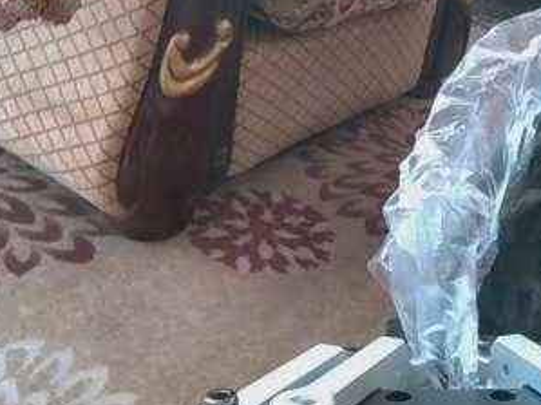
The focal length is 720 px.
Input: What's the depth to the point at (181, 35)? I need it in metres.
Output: I'd estimate 0.876m.
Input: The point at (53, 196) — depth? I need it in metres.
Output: I'd say 1.099m.
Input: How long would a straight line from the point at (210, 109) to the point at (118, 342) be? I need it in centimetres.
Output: About 31.7cm, straight-line.
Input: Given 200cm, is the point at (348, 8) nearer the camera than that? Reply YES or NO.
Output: YES
